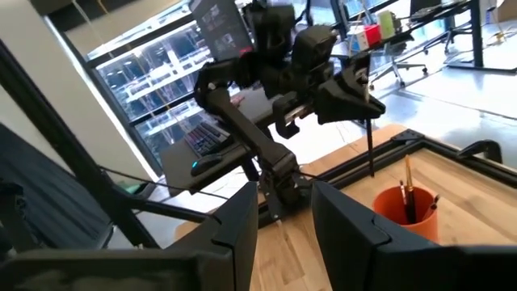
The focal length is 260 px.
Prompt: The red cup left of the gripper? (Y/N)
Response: N.

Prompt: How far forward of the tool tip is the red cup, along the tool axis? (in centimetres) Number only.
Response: 26.7

